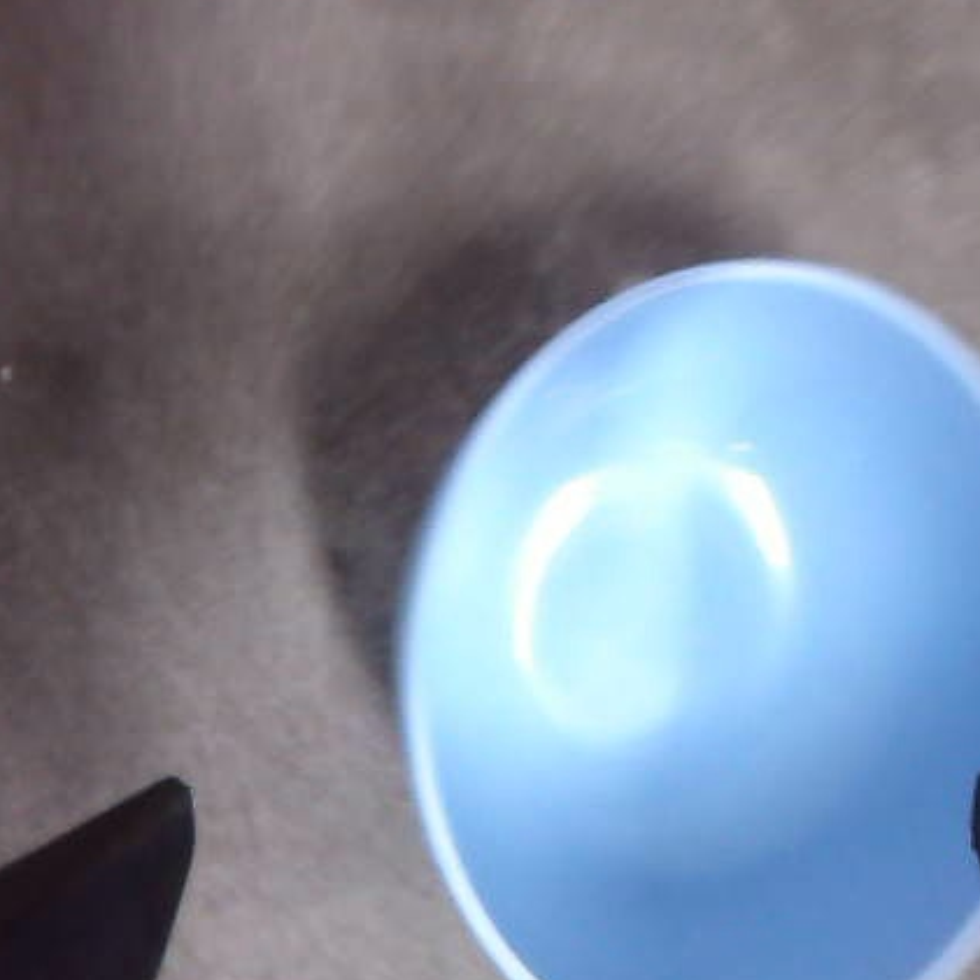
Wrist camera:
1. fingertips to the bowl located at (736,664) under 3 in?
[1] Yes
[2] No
[2]
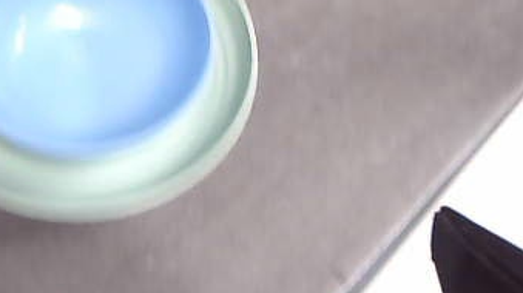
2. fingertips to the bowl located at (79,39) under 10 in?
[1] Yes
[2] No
[2]
